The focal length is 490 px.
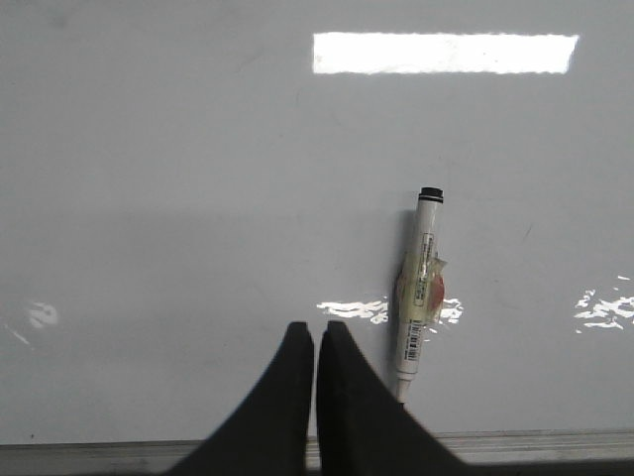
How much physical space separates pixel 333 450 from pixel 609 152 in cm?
33.1

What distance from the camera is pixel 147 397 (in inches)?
11.91

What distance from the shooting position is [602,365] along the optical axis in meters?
0.33

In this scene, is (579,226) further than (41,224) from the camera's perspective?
Yes

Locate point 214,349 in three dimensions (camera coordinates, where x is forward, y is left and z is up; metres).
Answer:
(0.307, 0.065, -0.083)

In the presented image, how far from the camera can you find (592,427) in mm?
322

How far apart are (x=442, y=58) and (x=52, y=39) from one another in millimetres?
252

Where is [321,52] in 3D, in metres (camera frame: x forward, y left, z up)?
(0.324, -0.002, 0.110)

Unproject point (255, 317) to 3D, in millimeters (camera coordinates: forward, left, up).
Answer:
(311, 40, -64)

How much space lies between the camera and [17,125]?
0.31m

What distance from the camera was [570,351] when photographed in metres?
0.33

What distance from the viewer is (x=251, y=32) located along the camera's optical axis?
12.63 inches

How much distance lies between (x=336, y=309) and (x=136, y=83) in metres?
0.19

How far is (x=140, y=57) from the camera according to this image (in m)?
0.32

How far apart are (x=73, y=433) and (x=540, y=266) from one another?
313 millimetres

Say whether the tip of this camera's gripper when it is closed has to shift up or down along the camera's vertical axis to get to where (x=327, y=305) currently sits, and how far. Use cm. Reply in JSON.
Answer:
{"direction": "down", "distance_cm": 2.4}

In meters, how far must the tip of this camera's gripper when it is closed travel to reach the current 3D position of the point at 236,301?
0.20

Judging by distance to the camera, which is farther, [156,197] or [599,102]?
[599,102]

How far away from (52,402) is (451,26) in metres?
0.35

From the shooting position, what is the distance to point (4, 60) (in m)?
0.31

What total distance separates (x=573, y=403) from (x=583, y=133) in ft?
0.59

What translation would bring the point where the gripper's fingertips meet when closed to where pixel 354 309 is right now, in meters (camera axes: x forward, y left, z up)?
(0.200, -0.024, -0.027)

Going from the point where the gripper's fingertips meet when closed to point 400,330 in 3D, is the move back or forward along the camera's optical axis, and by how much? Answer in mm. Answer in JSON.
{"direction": "forward", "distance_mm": 182}

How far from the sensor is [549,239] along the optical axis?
330 millimetres
